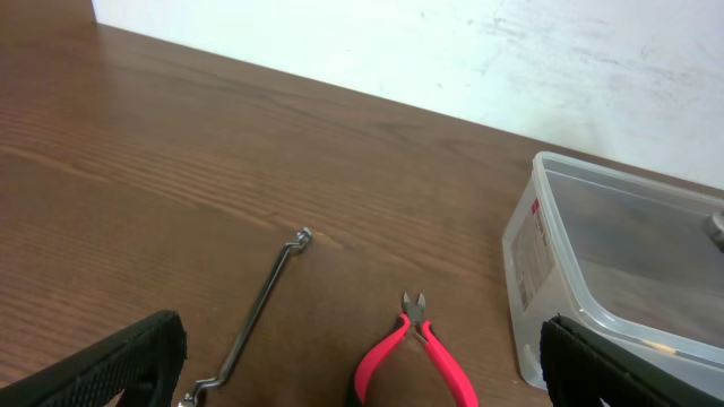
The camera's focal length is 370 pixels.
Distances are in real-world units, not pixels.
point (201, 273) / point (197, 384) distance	8.7 cm
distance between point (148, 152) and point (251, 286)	20.6 cm
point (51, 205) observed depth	30.3 cm
